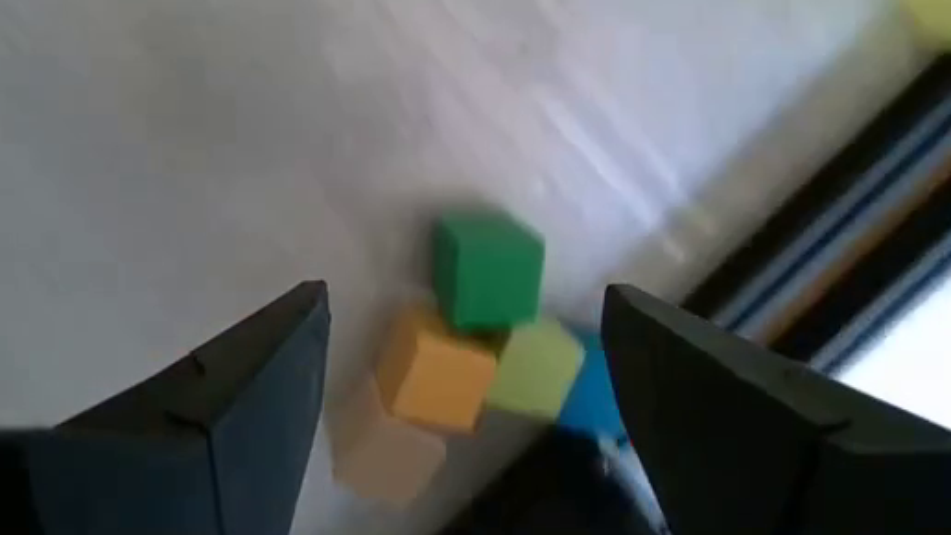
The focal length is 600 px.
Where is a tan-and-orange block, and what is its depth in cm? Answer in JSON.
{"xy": [435, 368], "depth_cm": 19.8}
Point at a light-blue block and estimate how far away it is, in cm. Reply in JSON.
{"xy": [590, 416], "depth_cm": 22.6}
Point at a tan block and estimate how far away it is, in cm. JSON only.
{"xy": [386, 452], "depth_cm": 20.6}
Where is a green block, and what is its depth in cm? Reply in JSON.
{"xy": [489, 249], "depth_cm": 19.2}
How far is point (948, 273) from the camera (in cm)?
25.3
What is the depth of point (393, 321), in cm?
22.7
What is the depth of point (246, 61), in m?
0.193
